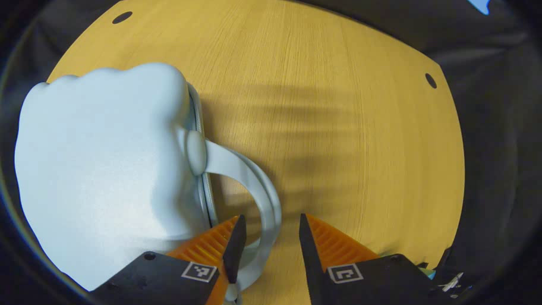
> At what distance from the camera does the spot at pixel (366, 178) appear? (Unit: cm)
I'd say 26.7 cm.
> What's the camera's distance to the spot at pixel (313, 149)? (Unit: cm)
That's 25.9 cm.
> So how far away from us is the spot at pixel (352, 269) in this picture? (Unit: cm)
Approximately 6.4 cm.
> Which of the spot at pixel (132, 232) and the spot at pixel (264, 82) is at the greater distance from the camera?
I'd go with the spot at pixel (264, 82).
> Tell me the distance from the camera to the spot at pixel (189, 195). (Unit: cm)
It's 12.6 cm away.
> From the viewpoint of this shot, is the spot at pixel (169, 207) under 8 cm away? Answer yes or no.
No.
